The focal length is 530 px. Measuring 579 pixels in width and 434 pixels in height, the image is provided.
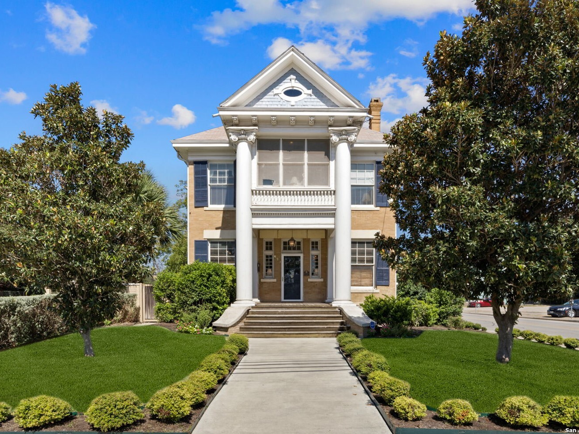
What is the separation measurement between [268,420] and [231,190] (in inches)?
622

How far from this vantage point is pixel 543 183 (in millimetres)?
10438

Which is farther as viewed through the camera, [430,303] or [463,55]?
[430,303]

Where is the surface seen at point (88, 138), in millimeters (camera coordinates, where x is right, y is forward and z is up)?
(-4956, 13027, 1931)

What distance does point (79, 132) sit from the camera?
12890mm

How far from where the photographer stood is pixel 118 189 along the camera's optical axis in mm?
12559

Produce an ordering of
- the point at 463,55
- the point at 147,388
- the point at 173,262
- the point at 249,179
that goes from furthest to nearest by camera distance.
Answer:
the point at 173,262 > the point at 249,179 > the point at 463,55 > the point at 147,388

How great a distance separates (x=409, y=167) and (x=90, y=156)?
7287mm

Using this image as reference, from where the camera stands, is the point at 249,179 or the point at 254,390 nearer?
the point at 254,390

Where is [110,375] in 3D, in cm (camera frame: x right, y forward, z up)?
(-363, 1072, -321)

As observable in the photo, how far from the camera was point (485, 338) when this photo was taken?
16318mm

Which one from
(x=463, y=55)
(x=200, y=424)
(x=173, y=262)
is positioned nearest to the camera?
(x=200, y=424)

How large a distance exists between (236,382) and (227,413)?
94.0 inches

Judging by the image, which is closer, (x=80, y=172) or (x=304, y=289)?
(x=80, y=172)

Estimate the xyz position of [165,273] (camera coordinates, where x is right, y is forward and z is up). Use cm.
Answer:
(-501, 2135, -228)

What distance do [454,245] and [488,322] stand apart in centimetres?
2167

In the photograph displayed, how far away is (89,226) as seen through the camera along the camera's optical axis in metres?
11.3

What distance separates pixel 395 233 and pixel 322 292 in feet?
13.5

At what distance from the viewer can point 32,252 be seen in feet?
36.8

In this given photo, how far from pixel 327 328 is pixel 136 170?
363 inches

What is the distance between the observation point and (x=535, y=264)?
1011 cm

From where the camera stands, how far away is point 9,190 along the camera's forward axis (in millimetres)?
11923

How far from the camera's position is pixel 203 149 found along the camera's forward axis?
75.0 feet
